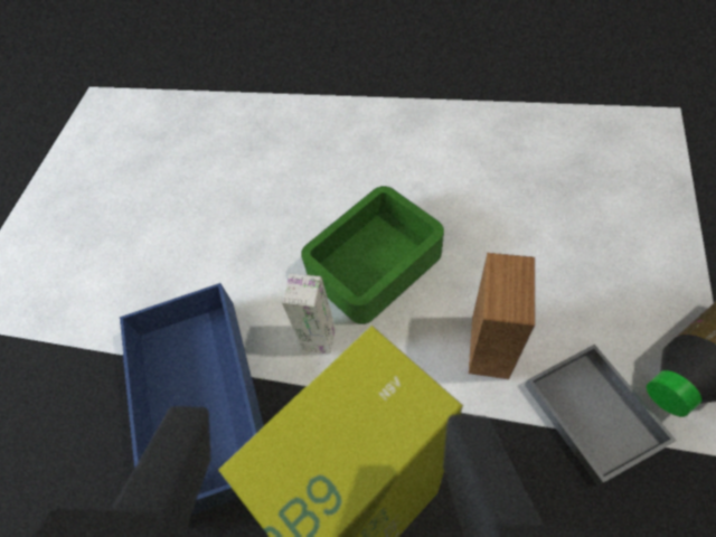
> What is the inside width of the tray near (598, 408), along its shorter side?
Approximately 56 mm.
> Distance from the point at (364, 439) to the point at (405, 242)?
Approximately 309 mm.
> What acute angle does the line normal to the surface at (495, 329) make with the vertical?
Approximately 90°.
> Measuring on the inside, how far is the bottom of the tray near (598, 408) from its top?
Approximately 10 mm.
